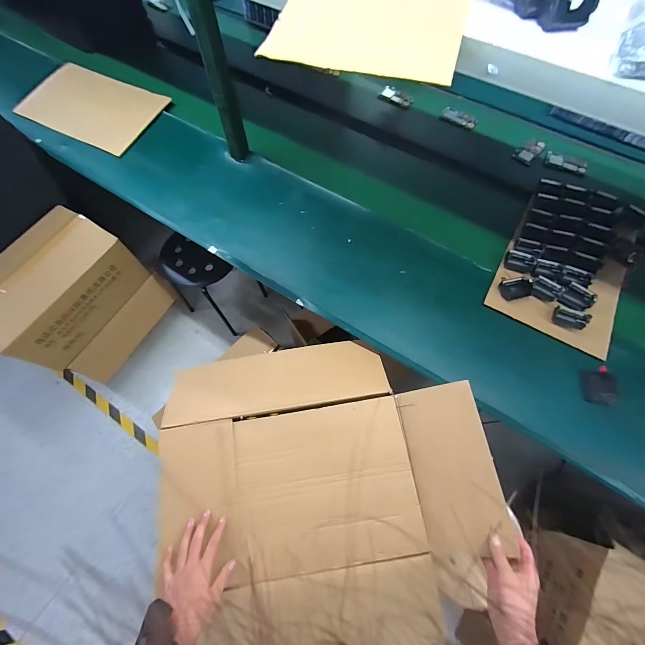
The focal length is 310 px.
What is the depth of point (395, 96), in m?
1.16
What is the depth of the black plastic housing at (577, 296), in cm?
80.4
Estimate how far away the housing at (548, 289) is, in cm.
82.2
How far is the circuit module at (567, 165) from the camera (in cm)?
102.7
